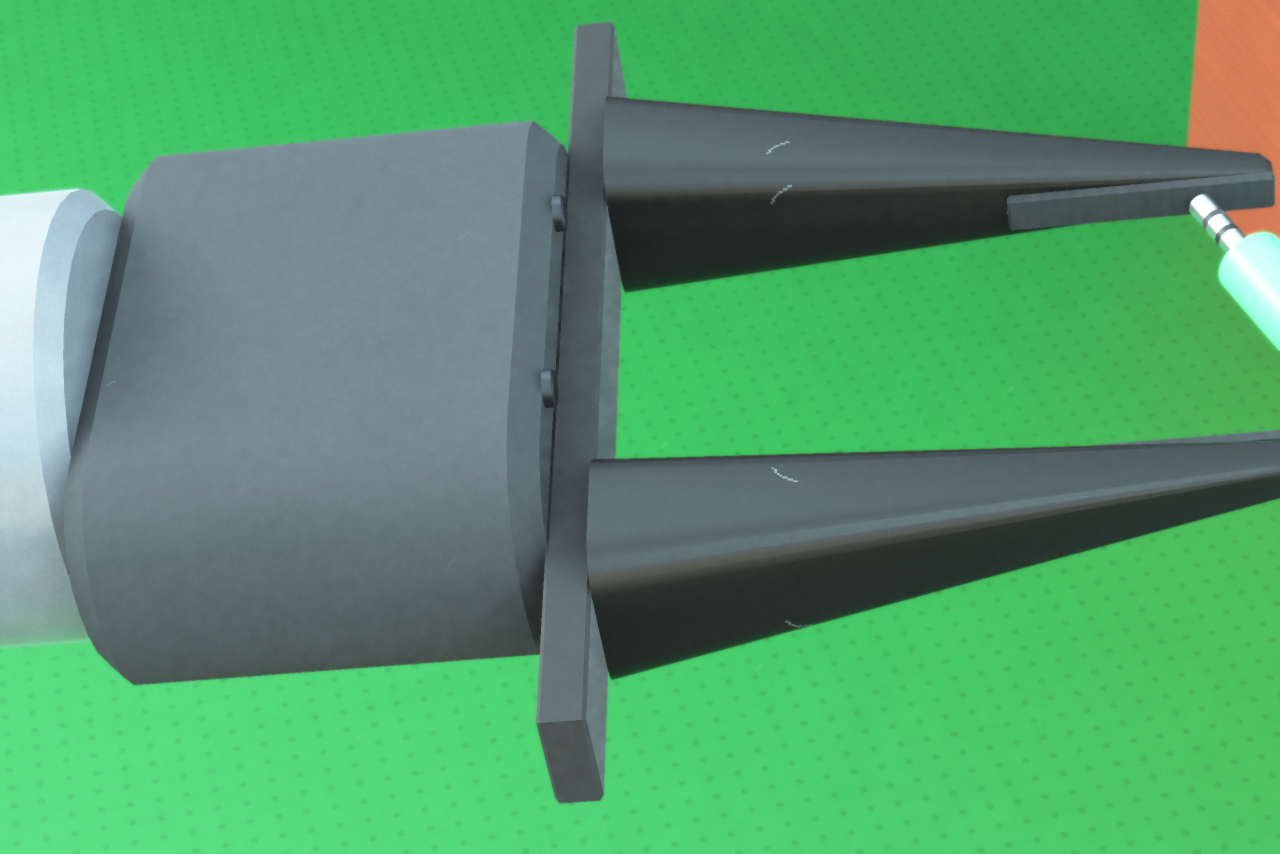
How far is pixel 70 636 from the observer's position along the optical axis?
40.4cm

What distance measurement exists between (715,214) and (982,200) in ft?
0.121

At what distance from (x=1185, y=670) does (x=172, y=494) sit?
1.622m

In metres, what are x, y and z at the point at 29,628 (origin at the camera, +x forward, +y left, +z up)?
(0.400, 0.081, -0.027)

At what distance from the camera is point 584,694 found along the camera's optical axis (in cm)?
35.5

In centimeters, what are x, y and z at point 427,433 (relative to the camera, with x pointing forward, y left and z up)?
(37.5, 2.6, -0.1)

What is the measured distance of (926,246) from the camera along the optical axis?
42.3 centimetres

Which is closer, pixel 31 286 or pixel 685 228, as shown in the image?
pixel 31 286

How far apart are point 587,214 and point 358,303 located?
40mm

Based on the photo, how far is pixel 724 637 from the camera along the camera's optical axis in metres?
0.376

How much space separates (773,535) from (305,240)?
81 millimetres

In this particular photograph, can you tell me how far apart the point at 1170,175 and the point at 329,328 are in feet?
0.384

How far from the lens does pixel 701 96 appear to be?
2598 mm

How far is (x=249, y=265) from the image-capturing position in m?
0.402

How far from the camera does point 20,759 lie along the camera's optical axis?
1.902 metres

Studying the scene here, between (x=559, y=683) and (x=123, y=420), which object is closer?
(x=559, y=683)

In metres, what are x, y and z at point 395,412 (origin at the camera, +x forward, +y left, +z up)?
(0.378, 0.031, 0.002)

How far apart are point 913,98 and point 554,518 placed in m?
2.240

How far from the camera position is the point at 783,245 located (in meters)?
0.422

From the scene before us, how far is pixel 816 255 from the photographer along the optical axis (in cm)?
42.4

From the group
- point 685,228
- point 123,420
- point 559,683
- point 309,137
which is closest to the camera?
point 559,683

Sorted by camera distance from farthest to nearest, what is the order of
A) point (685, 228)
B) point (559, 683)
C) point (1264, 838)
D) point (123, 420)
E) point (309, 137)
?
1. point (309, 137)
2. point (1264, 838)
3. point (685, 228)
4. point (123, 420)
5. point (559, 683)

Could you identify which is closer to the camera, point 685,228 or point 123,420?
point 123,420
